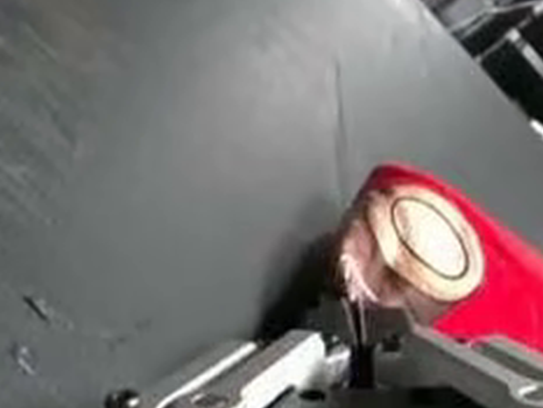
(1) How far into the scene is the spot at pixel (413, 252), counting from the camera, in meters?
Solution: 0.243m.
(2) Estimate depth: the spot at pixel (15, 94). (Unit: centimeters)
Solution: 20.3cm.
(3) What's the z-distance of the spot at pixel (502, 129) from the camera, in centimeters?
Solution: 53.3cm.
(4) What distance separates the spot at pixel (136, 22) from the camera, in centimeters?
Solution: 26.5cm.
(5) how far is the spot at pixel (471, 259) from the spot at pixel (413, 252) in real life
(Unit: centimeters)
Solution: 2.2cm.
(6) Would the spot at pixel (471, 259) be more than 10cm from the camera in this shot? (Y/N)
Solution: Y.
